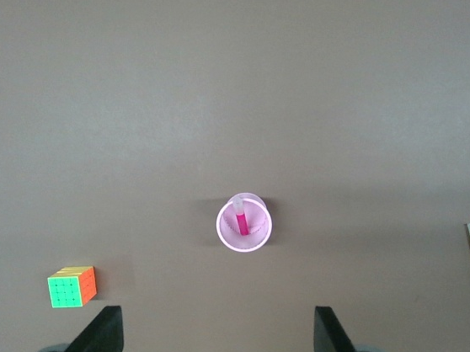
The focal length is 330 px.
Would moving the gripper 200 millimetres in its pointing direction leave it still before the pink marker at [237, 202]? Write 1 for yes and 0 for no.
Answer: 1
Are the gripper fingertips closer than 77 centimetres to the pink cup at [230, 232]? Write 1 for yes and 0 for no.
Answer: 1
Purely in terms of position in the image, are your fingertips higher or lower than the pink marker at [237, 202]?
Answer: lower
